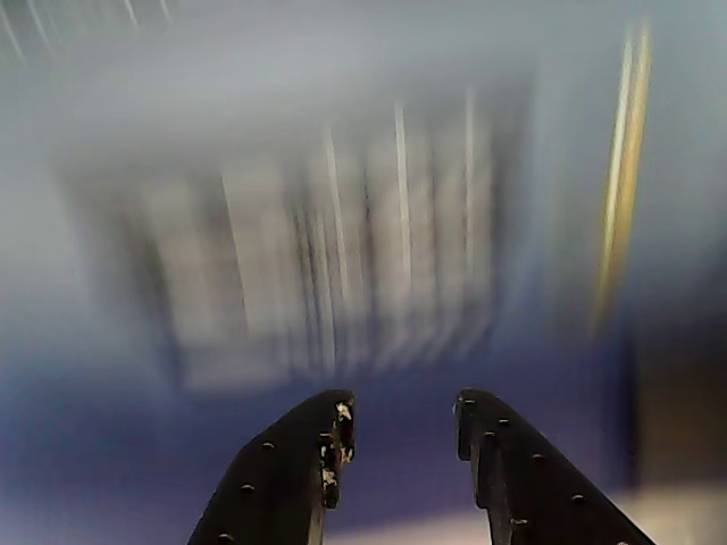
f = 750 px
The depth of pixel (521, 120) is 19.0 cm.
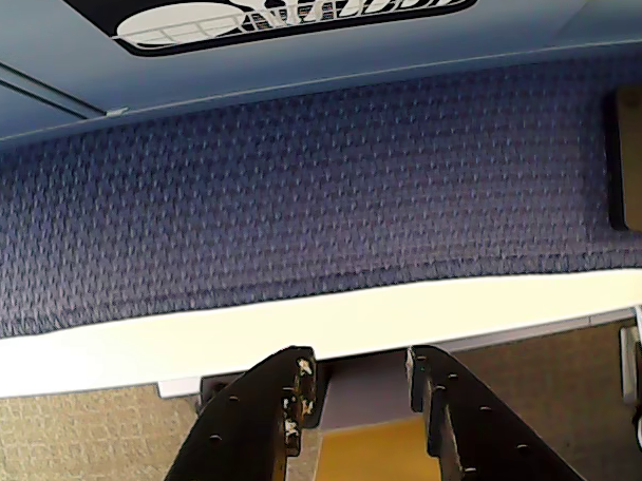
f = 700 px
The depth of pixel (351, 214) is 26.7 cm.
